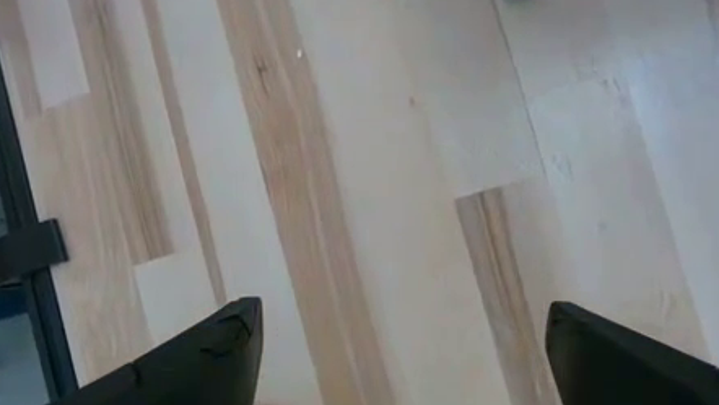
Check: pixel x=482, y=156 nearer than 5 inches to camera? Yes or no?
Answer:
No.
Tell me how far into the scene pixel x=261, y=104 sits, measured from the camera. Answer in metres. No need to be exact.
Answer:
About 0.27 metres.
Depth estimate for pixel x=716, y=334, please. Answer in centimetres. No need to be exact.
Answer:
About 22 centimetres.
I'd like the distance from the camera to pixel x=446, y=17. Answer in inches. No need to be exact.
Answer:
About 10 inches.
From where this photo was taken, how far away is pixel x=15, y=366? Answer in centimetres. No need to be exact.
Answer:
About 121 centimetres.
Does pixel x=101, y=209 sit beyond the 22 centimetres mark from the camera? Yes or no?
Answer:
Yes.
